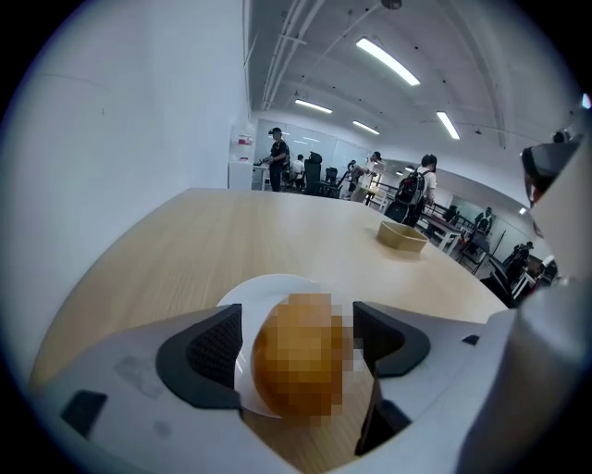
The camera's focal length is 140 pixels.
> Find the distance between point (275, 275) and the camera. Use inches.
7.3 in
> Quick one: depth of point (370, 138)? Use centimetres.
421.9 cm
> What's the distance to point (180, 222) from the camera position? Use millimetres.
270 mm
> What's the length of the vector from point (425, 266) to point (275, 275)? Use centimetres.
39.2 cm
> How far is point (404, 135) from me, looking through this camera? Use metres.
3.369 m
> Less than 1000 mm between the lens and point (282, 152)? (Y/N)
N
